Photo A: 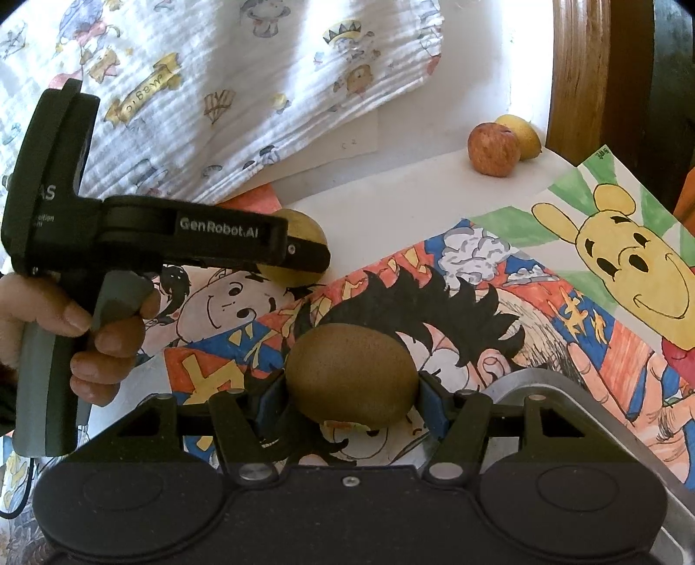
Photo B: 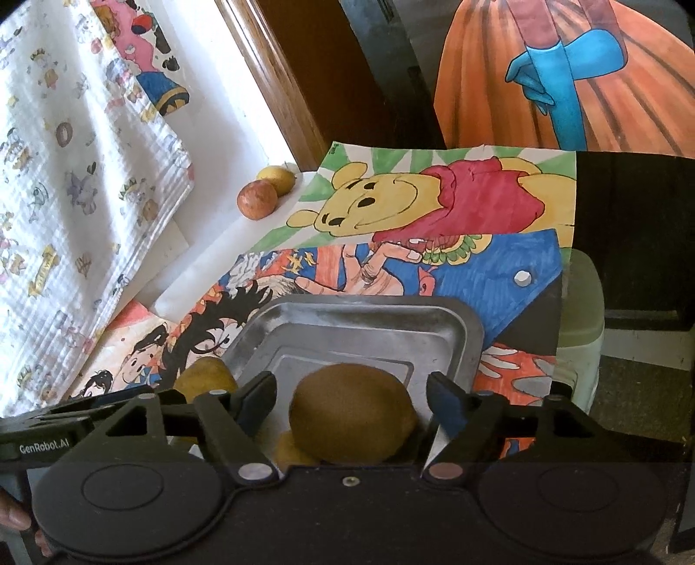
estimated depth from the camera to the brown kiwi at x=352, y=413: 0.130 m
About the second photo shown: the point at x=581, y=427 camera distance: 0.064 m
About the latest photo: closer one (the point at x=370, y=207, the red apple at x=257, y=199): The point at x=370, y=207
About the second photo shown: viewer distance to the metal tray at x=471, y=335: 0.172 m
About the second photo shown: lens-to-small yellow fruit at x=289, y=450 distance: 0.157 m
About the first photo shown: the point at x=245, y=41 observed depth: 0.188 m
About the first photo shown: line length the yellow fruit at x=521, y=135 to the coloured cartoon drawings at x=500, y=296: 0.239 m
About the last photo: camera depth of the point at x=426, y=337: 0.201 m
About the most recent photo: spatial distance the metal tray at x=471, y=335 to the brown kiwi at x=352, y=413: 0.083 m
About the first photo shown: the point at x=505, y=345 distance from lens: 0.184 m
